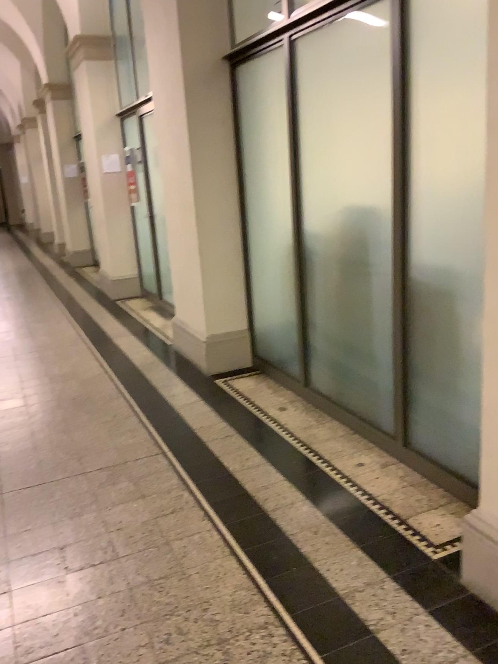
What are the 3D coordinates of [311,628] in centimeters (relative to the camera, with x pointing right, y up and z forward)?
(20, -95, 197)

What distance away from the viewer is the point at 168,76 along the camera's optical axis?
4066mm

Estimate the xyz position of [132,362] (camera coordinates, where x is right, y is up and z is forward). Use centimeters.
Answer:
(-94, -24, 487)

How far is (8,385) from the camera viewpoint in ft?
14.7

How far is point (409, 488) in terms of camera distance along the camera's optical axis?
275 centimetres

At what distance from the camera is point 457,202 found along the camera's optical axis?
2359mm

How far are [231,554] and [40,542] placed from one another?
81 centimetres

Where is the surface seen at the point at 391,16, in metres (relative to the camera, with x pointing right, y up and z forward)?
(0.60, 1.33, 2.52)

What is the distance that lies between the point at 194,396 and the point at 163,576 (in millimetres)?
1872

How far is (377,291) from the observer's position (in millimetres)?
2931

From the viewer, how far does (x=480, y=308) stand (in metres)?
1.91

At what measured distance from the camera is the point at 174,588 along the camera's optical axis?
2.20m

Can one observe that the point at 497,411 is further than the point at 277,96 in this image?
No

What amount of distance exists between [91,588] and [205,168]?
9.49ft

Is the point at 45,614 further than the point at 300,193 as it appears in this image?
No

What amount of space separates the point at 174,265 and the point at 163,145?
88 cm

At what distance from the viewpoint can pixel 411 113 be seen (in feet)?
8.36

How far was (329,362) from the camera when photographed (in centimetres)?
356

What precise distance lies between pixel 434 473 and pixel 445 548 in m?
0.50

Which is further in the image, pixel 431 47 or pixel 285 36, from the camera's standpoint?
pixel 285 36

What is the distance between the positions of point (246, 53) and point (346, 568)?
3.10 meters

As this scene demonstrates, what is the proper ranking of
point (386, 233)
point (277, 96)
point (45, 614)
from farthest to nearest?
point (277, 96)
point (386, 233)
point (45, 614)

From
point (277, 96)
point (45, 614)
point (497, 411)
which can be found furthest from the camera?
point (277, 96)
